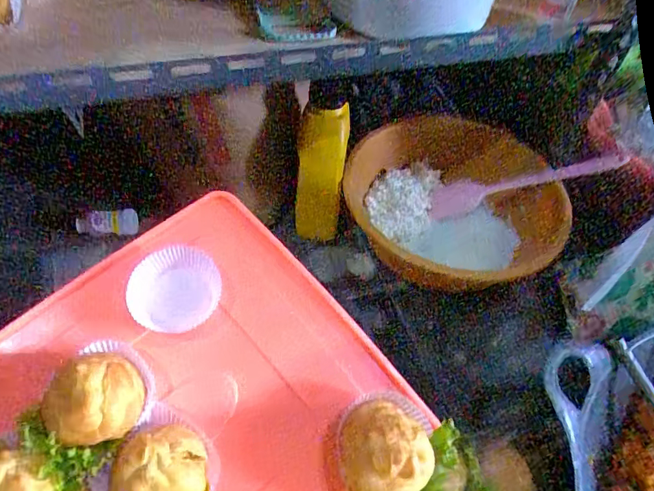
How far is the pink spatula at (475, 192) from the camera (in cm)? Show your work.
Edges: (430, 205), (628, 156)
Actual size ≈ 27.9 cm
Size in pixels = √((628 − 430)² + (205 − 156)²) = 204 px
Focal length ≈ 480 px
Distance = focal length × actual size / size in pixels = 480 × 27.9 / 204 = 65.6 cm
